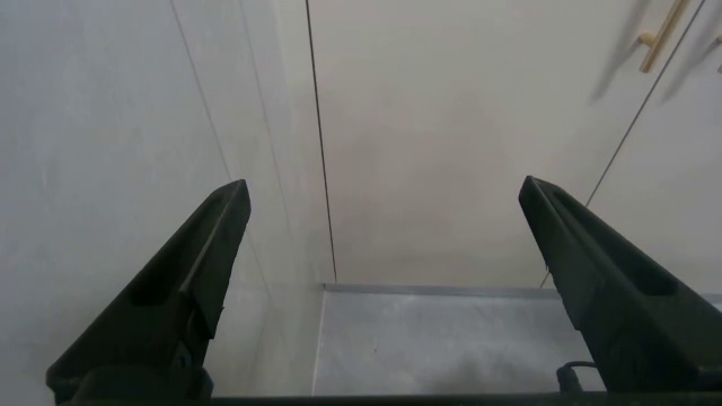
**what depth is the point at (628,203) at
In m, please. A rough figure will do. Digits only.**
0.62

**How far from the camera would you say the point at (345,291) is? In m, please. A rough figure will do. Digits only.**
0.81

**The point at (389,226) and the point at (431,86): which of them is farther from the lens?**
point at (389,226)

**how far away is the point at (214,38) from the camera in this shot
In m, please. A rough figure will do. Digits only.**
0.25

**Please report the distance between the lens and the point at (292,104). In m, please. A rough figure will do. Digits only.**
0.49

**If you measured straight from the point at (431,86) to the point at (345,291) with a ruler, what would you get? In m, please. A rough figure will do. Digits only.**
0.50

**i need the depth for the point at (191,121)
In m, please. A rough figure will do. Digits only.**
0.21

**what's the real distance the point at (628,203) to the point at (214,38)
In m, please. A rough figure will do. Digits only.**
0.67

